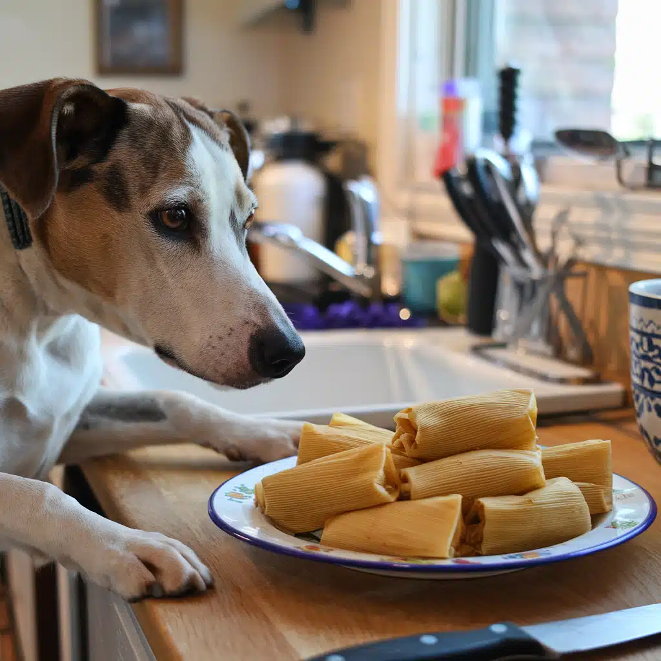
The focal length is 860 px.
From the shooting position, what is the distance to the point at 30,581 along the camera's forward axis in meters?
1.55

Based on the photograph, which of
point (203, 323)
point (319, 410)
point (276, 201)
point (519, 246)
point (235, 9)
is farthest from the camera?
point (235, 9)

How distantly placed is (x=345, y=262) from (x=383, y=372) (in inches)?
16.7

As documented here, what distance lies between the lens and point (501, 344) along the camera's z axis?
1526mm

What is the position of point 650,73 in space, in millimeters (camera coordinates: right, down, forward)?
(596, -478, 1608)

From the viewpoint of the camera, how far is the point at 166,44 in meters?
3.24

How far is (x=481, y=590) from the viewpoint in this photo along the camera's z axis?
68cm

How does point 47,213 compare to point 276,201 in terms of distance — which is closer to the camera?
point 47,213

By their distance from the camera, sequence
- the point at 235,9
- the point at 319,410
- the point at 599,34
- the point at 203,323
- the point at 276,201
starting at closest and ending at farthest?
the point at 203,323 → the point at 319,410 → the point at 599,34 → the point at 276,201 → the point at 235,9

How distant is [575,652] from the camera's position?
58cm

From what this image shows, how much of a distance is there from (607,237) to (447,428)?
2.59 ft

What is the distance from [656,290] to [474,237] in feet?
2.50

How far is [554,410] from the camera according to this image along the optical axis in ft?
3.87

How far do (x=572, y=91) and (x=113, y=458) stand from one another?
136 cm

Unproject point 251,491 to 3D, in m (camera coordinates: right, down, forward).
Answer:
(-0.07, 0.15, 0.80)

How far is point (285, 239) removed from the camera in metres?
1.80

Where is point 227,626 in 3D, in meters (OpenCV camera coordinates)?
(-0.07, 0.21, 0.62)

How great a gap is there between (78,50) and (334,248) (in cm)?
138

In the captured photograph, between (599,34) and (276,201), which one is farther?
(276,201)

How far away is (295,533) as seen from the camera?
0.72 metres

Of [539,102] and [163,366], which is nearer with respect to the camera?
[163,366]

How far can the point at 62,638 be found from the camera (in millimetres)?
1419

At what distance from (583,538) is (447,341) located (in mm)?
943
